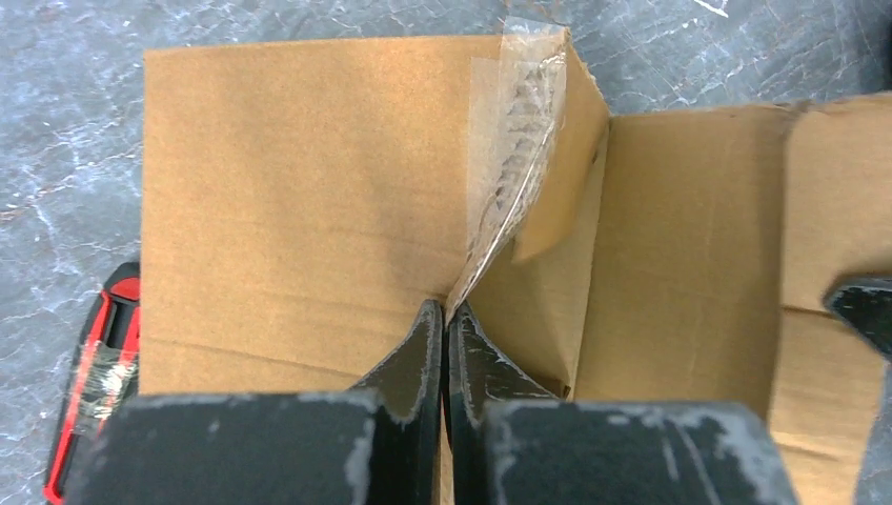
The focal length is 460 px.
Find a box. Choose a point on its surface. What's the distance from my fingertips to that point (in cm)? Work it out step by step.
Where the fingertips would meet: pixel (447, 311), depth ≈ 14.9 cm
Box: pixel (320, 139), depth ≈ 14.6 cm
Forward = object depth − fingertip depth = 14.6 − 14.9 = -0.3 cm
Right of the fingertips ≈ -4.1 cm
Down from the fingertips ≈ -5.5 cm
Distance = √(forward² + right² + down²) = √((-0.3)² + (-4.1)² + (-5.5)²) = 6.9 cm
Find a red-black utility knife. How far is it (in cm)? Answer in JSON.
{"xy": [109, 334], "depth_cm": 25.6}
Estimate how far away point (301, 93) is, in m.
0.145
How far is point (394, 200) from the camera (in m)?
0.142
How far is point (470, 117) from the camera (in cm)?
12.1
